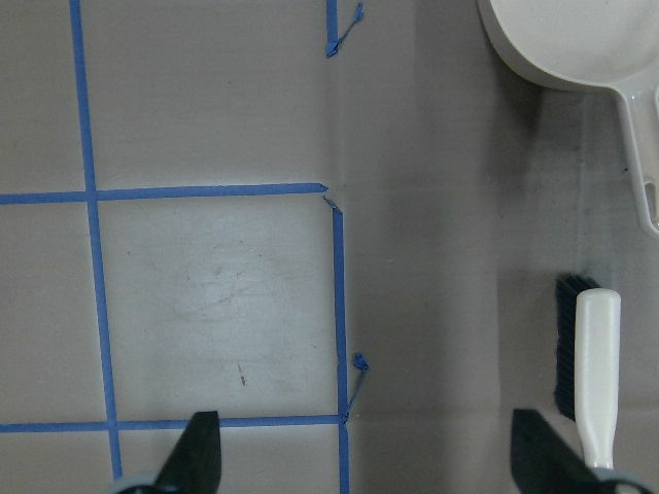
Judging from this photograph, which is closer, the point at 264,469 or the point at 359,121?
the point at 359,121

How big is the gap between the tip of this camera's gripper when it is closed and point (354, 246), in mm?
318

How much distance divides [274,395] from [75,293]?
224mm

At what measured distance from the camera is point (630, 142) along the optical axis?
394 mm

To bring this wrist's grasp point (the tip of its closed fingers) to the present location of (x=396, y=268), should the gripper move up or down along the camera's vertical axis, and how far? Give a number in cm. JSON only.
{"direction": "up", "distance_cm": 3.9}

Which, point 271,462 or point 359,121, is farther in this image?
point 271,462

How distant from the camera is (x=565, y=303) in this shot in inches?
18.69

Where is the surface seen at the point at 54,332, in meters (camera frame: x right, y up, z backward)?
(-0.281, -0.085, -0.483)

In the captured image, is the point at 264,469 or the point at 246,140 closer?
the point at 246,140

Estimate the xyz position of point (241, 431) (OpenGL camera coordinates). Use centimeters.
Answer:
(-9.4, -19.0, -49.6)

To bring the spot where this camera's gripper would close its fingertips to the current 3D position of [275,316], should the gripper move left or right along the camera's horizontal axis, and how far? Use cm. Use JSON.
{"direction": "left", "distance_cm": 7.0}

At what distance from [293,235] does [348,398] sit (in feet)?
0.582

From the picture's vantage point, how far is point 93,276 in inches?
18.72

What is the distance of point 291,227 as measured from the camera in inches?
18.52

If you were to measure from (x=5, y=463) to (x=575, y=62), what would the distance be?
0.702 m

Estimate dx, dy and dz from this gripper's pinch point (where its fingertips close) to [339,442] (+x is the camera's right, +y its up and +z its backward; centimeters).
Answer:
(-0.5, -14.3, -33.6)

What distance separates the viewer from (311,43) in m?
0.449

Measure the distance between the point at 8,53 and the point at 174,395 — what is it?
369 mm

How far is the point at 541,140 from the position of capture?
18.11 inches

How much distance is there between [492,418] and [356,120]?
1.090ft

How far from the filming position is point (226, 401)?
0.492 meters

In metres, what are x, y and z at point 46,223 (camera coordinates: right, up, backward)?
(-0.281, 0.025, -0.469)

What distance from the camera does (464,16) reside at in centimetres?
44.6

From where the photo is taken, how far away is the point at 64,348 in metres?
0.485

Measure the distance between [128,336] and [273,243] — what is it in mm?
176
